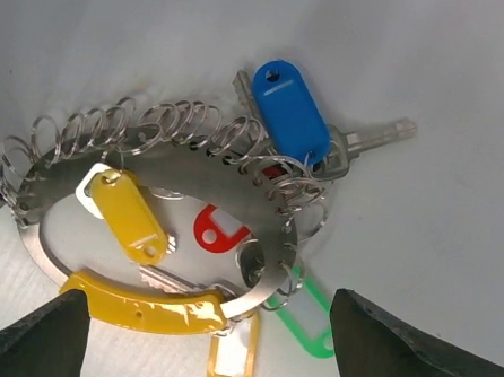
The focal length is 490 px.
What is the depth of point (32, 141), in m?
0.231
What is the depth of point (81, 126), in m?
0.226
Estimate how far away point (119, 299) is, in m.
0.227
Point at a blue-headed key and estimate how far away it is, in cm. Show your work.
Location: (292, 115)
Endpoints: (265, 65), (314, 163)
Size in the image = √((314 − 265)² + (163 − 65)²) = 110 px
Real size ≈ 4.8 cm
Depth = focal length × real size / size in the image = 490 × 4.8 / 110 = 21.4 cm
